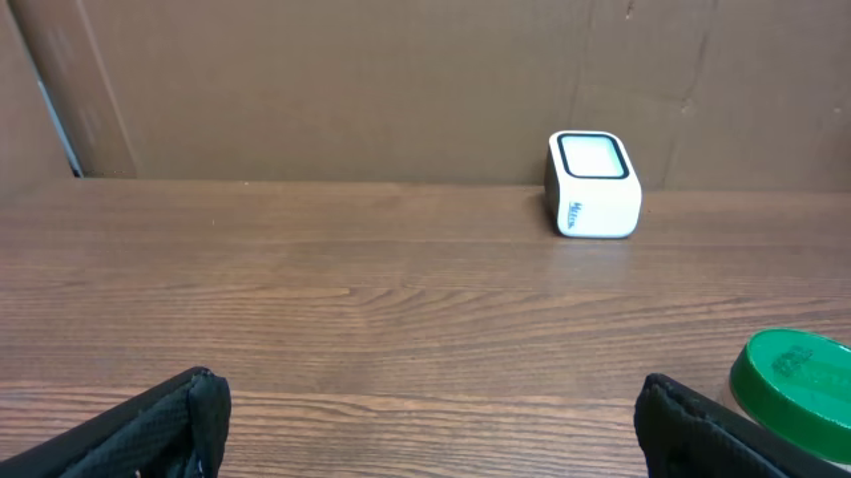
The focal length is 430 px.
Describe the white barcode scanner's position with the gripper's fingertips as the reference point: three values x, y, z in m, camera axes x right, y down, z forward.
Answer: [0.182, -0.093, 0.376]
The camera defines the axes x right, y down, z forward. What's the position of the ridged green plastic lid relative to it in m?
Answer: [0.182, 0.067, 0.213]
